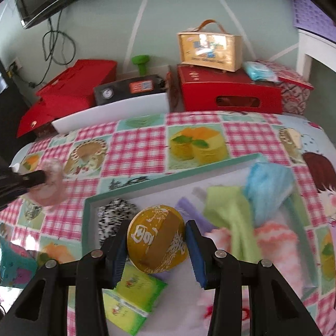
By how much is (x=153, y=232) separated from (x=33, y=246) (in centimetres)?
29.9

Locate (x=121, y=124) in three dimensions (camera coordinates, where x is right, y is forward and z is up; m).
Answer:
(-0.114, 0.372, 0.110)

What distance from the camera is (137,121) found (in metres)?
0.367

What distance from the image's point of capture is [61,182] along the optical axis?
0.177 metres

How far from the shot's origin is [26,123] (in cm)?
48.5

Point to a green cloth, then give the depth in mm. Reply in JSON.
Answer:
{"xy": [229, 214], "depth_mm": 157}

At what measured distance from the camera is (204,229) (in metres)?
0.177

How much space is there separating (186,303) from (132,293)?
2.83 inches

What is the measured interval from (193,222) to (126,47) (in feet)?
2.312

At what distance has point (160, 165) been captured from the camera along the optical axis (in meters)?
0.280

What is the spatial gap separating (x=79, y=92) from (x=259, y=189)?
1.645 ft

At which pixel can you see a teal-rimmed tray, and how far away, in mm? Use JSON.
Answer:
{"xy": [172, 178], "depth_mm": 231}

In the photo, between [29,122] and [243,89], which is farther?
[29,122]

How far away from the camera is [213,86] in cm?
39.8

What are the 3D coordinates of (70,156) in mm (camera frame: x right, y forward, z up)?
(-239, 338, 33)

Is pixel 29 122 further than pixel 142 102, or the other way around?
pixel 29 122

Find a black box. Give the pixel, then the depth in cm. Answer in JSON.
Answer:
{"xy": [128, 89], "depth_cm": 38.6}

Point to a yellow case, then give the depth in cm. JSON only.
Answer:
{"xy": [209, 50], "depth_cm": 40.6}

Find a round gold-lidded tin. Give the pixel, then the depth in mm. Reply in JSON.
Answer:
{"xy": [158, 245], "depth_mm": 96}

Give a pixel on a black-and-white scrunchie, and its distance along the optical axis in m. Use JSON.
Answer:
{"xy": [112, 214], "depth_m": 0.193}

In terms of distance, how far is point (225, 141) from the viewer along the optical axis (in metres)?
0.294

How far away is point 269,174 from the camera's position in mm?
158
